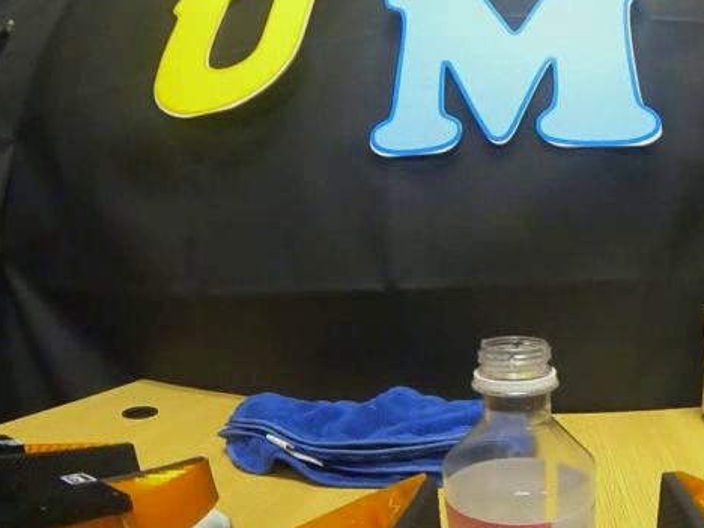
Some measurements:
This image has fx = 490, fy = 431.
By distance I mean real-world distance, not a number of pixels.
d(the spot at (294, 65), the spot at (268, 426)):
53.7 cm
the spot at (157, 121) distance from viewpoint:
73.6 cm
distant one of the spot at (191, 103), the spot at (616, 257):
the spot at (191, 103)
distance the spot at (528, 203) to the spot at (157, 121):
61.8 cm
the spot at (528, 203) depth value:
53.4 cm
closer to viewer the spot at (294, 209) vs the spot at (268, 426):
the spot at (268, 426)
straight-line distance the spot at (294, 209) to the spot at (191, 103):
29.6 cm
